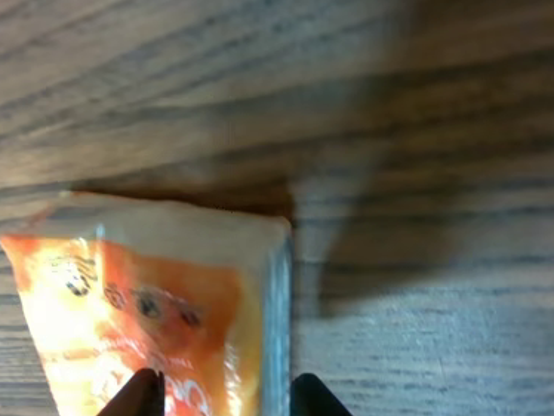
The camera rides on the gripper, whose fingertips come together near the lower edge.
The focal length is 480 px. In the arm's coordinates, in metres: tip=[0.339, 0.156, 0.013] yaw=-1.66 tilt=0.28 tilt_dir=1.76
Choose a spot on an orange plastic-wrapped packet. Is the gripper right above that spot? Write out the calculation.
Orange plastic-wrapped packet: at (151, 279)
Where the gripper would land: (230, 396)
Error right in the picture ≈ -0.013 m
Error up in the picture ≈ 0.027 m
Picture right, in the arm's axes = (cos(yaw), sin(yaw)) = (cos(-1.66), sin(-1.66)) = (-0.089, -0.996)
Picture up, in the arm's axes = (-sin(yaw), cos(yaw)) = (0.996, -0.089)
Move = error right × picture right + error up × picture up = -0.013 × (-0.089, -0.996) + 0.027 × (0.996, -0.089) = (0.028, 0.011) m
Goal = tip + move = (0.339, 0.156) + (0.028, 0.011) = (0.367, 0.167) m
Length of the move = √(0.028² + 0.011²) = 0.030 m
Lined up (within 0.02 m)? 0.030 ≥ 0.02, so no
